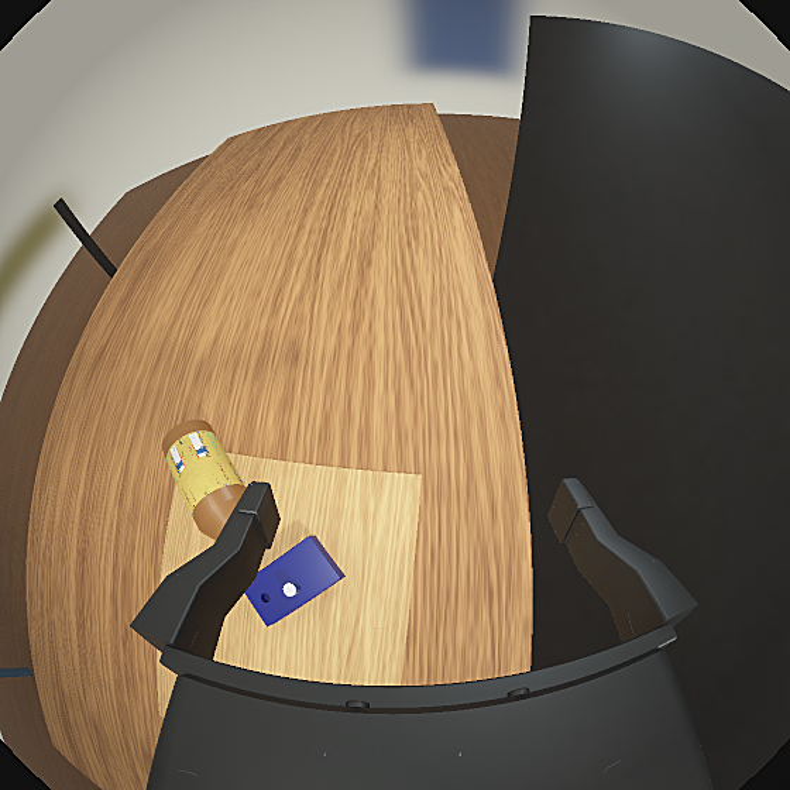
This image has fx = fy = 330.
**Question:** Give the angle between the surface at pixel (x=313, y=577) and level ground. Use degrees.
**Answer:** 0 deg

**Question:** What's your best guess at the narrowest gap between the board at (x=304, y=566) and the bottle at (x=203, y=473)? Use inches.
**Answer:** 0.5 inches

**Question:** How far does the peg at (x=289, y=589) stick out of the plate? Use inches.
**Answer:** 0.5 inches

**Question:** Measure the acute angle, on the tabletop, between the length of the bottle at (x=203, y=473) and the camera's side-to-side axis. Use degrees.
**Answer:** 48 deg

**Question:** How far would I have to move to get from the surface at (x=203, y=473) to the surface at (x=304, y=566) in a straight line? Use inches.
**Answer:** 4.4 inches

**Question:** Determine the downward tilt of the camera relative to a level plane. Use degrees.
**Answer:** 64 deg

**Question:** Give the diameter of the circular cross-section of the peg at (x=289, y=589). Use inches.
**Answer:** 0.4 inches

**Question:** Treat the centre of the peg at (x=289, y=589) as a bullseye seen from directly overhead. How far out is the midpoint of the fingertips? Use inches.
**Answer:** 4.6 inches

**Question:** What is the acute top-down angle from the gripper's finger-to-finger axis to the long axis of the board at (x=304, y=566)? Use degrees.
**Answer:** 39 deg

